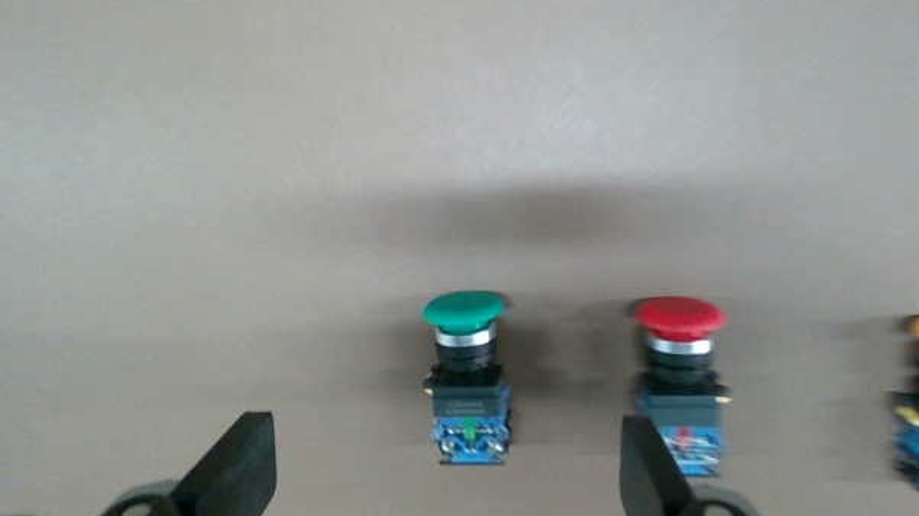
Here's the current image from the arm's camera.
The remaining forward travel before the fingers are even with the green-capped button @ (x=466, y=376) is 4.5 inches.
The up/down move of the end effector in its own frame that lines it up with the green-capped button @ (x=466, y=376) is 1.2 inches down.
